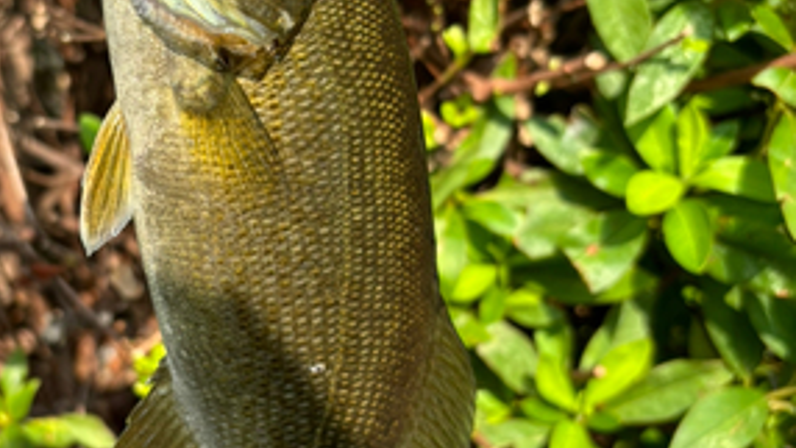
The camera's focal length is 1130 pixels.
Side to side, the width of the thin branch at column 558, row 76 is about 0.3 centimeters.
Along the camera's viewing axis, the thin branch at column 558, row 76 is 24.9 centimeters out.
